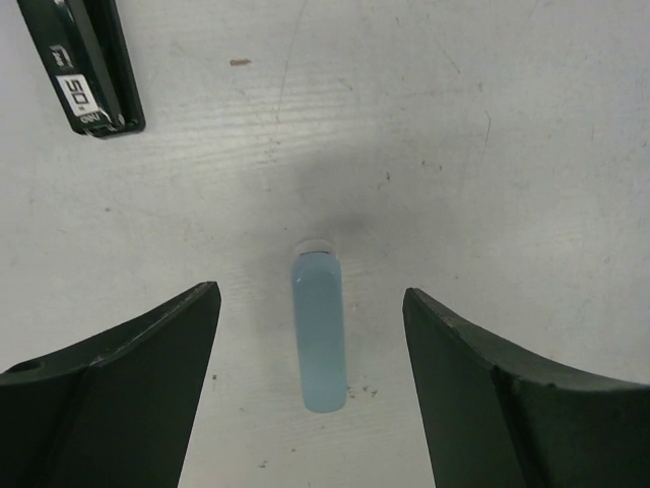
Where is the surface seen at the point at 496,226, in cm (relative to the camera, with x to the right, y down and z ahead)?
(11.4, -1.5, 26.2)

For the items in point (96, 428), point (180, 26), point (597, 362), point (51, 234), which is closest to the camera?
point (96, 428)

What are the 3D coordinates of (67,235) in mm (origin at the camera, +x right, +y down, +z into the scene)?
(-165, -9, 255)

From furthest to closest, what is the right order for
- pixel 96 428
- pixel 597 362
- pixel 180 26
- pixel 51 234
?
pixel 597 362
pixel 51 234
pixel 180 26
pixel 96 428

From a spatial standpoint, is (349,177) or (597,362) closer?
(349,177)

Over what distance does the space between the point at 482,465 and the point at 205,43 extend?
24.6cm

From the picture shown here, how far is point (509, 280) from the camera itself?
10.68 inches

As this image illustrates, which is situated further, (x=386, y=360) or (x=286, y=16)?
(x=386, y=360)

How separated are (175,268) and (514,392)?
23.7cm

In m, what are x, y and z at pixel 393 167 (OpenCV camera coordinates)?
(0.045, -0.051, 0.252)

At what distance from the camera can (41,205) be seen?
0.251 metres

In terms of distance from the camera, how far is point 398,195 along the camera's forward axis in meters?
0.256

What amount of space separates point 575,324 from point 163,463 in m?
0.284

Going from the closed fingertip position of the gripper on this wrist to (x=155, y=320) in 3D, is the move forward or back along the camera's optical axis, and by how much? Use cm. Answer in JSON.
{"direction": "back", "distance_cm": 4.7}

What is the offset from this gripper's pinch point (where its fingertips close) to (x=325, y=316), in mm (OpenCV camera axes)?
(6, 21, 75)

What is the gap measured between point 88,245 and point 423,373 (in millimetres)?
232

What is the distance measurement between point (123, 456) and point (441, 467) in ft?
0.247

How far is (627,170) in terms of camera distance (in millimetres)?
257

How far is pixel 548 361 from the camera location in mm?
82

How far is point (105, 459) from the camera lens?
0.076m

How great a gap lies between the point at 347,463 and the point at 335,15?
30.7cm

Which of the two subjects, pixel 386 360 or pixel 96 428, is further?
pixel 386 360

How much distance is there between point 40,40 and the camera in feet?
0.628

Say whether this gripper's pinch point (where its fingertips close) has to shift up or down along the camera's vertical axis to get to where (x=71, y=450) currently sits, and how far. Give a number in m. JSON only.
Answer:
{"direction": "down", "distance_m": 0.017}

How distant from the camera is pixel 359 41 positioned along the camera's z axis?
0.770ft

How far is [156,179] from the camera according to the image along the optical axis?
24.9 cm

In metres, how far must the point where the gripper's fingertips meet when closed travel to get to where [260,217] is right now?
0.119
